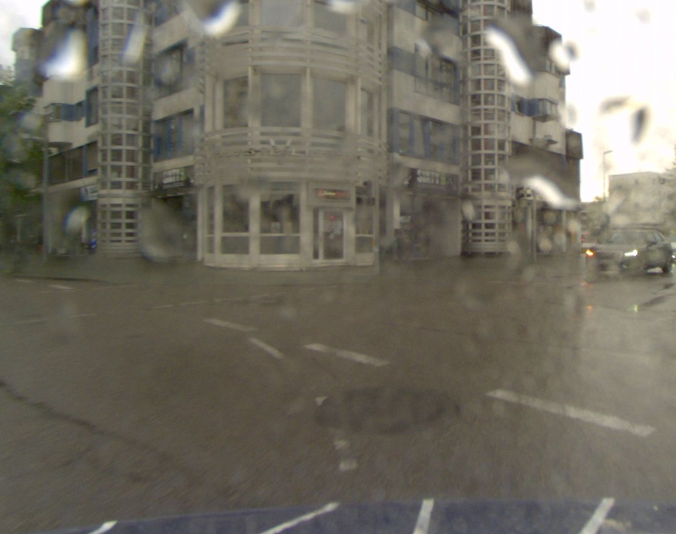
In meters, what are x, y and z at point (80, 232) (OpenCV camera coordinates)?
(-16.09, -2.37, 37.80)

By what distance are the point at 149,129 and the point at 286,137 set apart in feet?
40.2

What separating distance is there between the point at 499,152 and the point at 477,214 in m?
3.70

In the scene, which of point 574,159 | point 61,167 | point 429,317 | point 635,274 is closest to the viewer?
point 429,317

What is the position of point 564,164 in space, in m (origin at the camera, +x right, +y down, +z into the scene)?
(16.22, -7.26, 35.19)

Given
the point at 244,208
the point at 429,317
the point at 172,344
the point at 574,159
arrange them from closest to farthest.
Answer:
the point at 172,344, the point at 429,317, the point at 244,208, the point at 574,159

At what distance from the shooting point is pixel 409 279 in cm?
1671

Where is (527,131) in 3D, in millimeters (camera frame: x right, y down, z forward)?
(12106, -8573, 31628)

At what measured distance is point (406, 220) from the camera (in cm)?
2511

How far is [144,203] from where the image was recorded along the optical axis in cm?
2855

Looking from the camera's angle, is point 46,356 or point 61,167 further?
point 61,167

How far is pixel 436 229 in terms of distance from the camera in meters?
27.1

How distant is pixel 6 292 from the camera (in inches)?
636

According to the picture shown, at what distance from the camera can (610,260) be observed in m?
15.7

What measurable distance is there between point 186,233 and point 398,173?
1050 cm

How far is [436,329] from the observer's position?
28.5 feet

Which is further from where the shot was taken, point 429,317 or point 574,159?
point 574,159

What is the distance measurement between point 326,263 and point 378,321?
35.5 ft

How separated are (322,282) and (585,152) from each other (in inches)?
1151

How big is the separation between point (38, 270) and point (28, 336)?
48.6ft

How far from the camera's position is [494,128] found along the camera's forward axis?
95.1ft

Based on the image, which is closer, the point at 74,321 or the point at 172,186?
the point at 74,321

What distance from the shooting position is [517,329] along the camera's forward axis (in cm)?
795
